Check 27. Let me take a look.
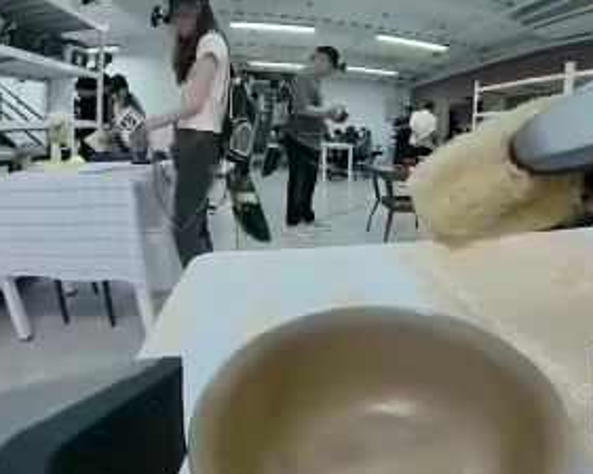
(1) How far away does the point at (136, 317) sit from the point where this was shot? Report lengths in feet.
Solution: 5.7
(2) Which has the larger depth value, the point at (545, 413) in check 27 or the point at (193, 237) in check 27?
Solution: point at (193, 237) in check 27
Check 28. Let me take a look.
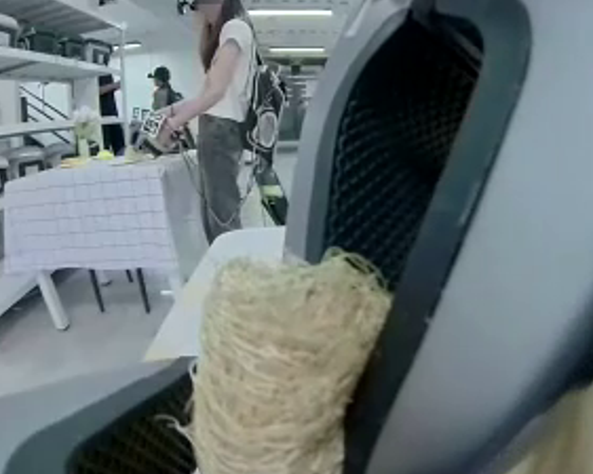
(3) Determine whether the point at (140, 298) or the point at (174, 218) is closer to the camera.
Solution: point at (174, 218)
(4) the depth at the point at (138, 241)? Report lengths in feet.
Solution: 4.4
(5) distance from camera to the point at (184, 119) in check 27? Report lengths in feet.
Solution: 4.2
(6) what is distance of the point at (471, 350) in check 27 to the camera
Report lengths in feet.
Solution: 0.4
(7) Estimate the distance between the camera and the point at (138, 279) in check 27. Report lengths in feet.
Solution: 4.4
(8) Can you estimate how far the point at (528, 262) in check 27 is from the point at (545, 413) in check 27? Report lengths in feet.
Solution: 0.9
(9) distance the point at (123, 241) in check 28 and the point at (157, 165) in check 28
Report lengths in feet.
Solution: 1.1
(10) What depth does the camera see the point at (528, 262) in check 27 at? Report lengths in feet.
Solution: 1.0
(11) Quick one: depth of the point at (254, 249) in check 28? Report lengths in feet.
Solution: 1.1
